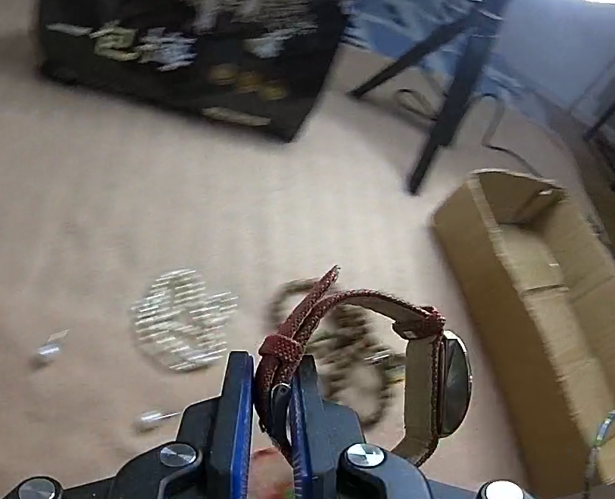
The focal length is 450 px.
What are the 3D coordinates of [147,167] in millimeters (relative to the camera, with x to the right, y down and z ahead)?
(-110, -58, 297)

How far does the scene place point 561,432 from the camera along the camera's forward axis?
0.248 meters

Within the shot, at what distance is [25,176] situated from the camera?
0.251 m

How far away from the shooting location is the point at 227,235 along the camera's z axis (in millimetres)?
292

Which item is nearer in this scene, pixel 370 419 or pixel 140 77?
pixel 370 419

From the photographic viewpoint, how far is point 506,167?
0.518 metres

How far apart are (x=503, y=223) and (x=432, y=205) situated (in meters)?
0.087

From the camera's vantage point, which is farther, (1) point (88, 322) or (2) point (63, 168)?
(2) point (63, 168)

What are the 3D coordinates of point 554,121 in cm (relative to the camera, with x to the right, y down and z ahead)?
(109.3, -55.6, 172.6)

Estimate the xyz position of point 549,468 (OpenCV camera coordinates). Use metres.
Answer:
(0.172, 0.150, 0.256)

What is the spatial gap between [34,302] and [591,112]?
97.87 inches

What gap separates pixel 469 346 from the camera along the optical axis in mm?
320

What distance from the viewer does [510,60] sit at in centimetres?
172.8

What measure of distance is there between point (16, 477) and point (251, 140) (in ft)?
0.950

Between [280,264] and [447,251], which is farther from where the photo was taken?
[447,251]

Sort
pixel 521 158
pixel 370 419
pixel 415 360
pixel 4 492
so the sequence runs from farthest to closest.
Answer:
pixel 521 158 > pixel 370 419 > pixel 4 492 > pixel 415 360

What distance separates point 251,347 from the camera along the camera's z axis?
0.835 feet

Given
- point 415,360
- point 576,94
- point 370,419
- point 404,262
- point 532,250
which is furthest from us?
point 576,94

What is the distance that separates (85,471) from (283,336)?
0.485 feet

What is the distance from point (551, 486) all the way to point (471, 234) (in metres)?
0.197

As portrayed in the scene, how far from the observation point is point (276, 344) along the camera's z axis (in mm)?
107

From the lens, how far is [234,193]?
31.5 centimetres

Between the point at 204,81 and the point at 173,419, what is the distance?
240 mm
